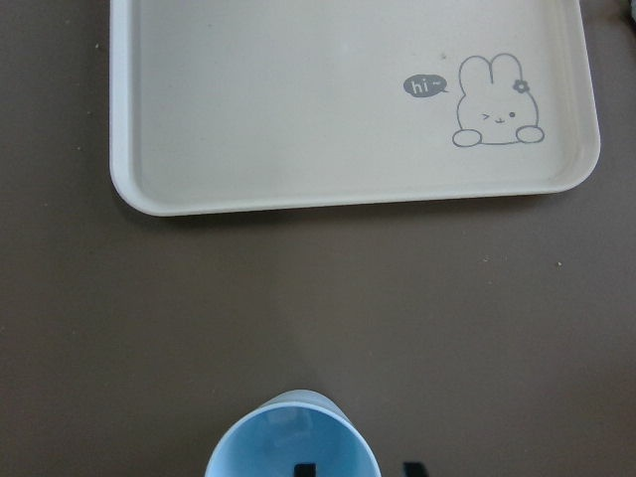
Say the depth of the point at (312, 69). I need it in inches. Return JSON.
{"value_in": 12.0}

Depth of the point at (193, 210) from the viewer, in inches? Return JSON.
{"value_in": 11.2}

Give the depth of the point at (318, 323) relative to the camera. I need it in inches. Return JSON.
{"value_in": 11.2}

